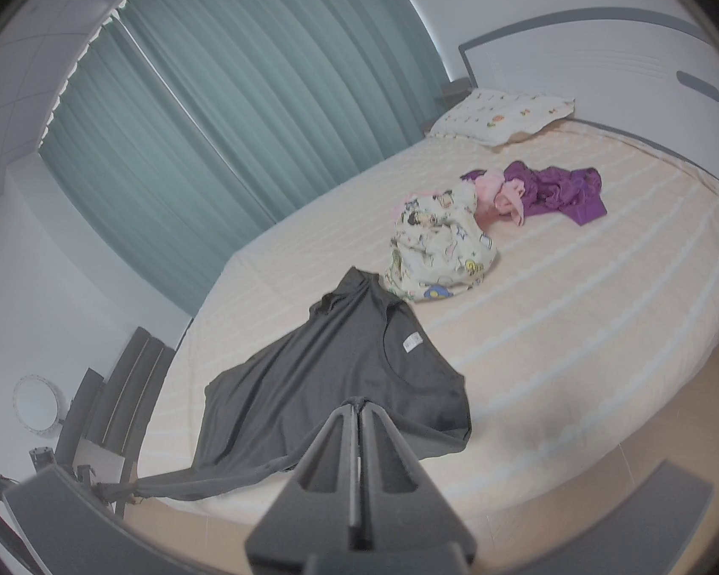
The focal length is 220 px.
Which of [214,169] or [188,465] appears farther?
[214,169]

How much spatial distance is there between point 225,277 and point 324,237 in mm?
790

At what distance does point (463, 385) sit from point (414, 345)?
0.099 meters

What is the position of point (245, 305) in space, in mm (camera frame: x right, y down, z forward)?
(-416, 65, 750)

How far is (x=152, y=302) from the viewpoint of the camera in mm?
1937

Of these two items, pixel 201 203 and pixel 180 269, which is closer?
pixel 201 203

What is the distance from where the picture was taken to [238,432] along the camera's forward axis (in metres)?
0.358

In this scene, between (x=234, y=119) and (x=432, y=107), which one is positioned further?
(x=432, y=107)

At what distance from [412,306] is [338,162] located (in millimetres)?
1489

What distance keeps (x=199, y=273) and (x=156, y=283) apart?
647 millimetres

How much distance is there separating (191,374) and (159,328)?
2.161 metres

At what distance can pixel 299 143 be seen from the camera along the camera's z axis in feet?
4.524

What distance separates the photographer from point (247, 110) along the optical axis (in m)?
1.163

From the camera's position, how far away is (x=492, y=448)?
0.631ft

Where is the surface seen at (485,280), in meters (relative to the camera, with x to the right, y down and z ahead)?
(0.220, -0.014, 0.355)

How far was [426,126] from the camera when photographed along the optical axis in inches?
54.64

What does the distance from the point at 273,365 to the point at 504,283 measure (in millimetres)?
485

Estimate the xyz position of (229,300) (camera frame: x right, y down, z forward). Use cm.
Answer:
(-57.3, 5.7, 88.0)

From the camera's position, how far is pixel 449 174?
67.2 centimetres

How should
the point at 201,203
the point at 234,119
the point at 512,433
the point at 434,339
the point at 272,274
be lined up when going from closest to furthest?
1. the point at 512,433
2. the point at 434,339
3. the point at 272,274
4. the point at 234,119
5. the point at 201,203

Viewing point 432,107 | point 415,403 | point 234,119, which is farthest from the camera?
point 432,107

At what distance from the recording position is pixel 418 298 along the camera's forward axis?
1.217 ft

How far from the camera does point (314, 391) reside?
359mm
